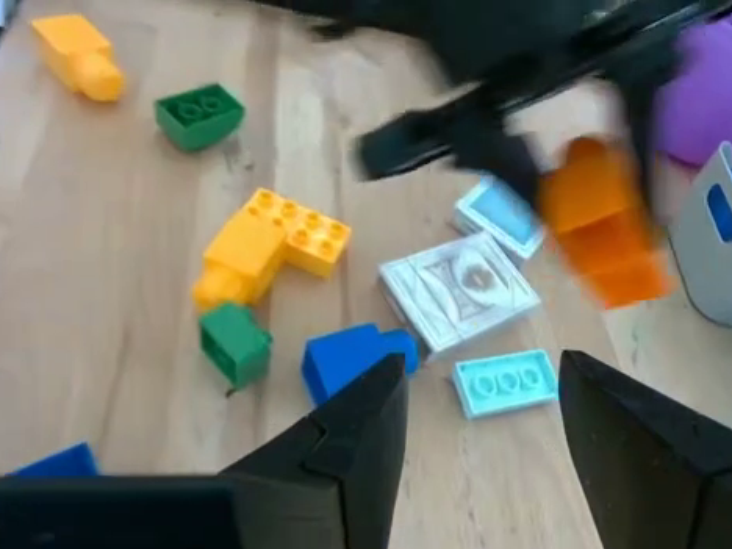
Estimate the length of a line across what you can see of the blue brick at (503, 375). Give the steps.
Physical size: about 3.4 cm
Edges: (500, 356), (511, 410)
Size in pixels = sqrt((511 - 500)^2 + (410 - 356)^2) = 55 px
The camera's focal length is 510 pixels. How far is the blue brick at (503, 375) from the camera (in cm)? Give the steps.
Depth = focal length * physical size / size in pixels = 510 * 3.4 / 55 = 31.5 cm
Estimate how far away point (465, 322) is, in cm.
30.8
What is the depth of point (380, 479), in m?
0.078
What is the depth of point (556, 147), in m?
0.482
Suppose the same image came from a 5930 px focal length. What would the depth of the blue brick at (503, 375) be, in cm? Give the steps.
Depth = focal length * physical size / size in pixels = 5930 * 3.4 / 55 = 366.6 cm
